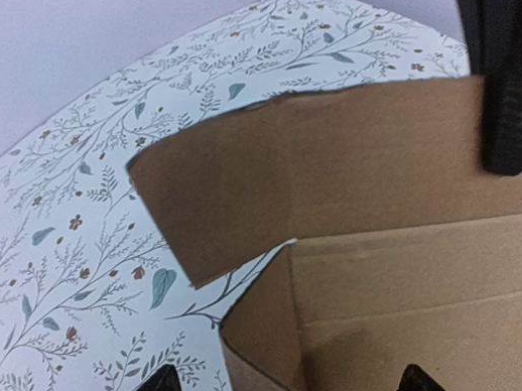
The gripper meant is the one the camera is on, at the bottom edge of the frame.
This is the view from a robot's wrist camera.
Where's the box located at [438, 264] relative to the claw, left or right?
Right, that's it.
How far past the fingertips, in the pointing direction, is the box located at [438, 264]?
Looks like 3.6cm.
